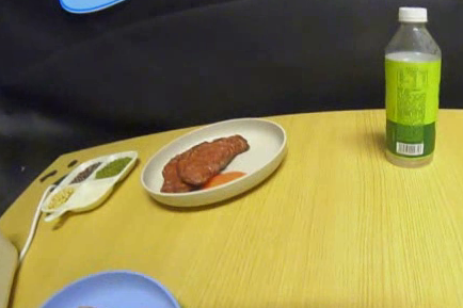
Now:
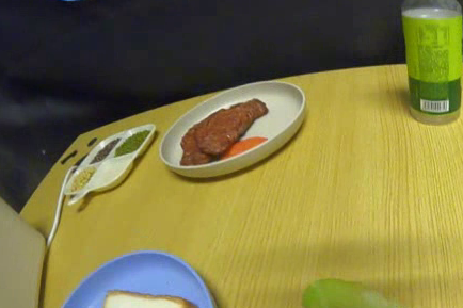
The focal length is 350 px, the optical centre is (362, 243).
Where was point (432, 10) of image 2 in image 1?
[414, 53]
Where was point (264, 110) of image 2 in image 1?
[245, 146]
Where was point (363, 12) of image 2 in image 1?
[347, 55]
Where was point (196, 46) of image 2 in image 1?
[185, 77]
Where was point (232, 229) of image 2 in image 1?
[207, 257]
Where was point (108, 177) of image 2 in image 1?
[87, 198]
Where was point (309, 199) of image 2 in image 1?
[285, 232]
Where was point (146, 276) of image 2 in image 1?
[119, 295]
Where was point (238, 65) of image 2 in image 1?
[224, 99]
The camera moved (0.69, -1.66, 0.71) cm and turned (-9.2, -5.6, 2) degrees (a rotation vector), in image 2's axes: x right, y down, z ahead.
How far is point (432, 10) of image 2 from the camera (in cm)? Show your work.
Match in image 1: (414, 53)
Lens distortion: too large to triangulate
Depth: about 25.5 cm
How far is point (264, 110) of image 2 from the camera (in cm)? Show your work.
Match in image 1: (245, 146)
Lens distortion: too large to triangulate
Depth: about 44.0 cm
